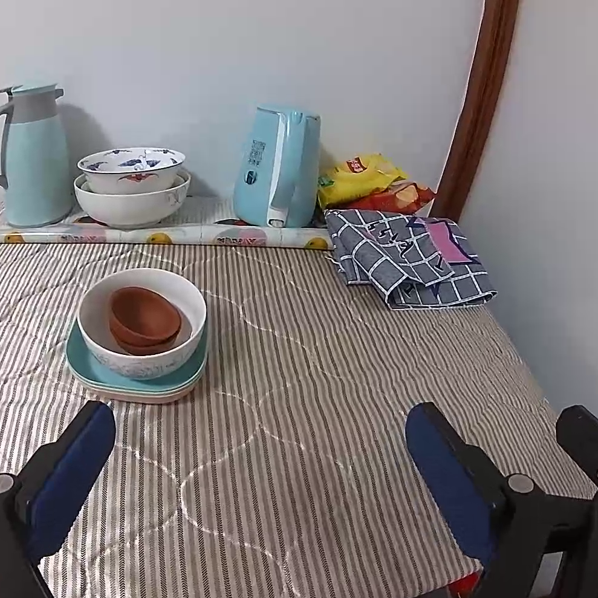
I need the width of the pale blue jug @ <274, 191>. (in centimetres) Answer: Close to 12.8 cm.
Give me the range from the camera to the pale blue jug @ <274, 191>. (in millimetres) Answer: 532 mm.
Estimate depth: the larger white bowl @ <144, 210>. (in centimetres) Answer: It's roughly 51.9 cm from the lens.
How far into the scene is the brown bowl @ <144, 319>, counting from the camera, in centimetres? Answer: 35.9 cm.
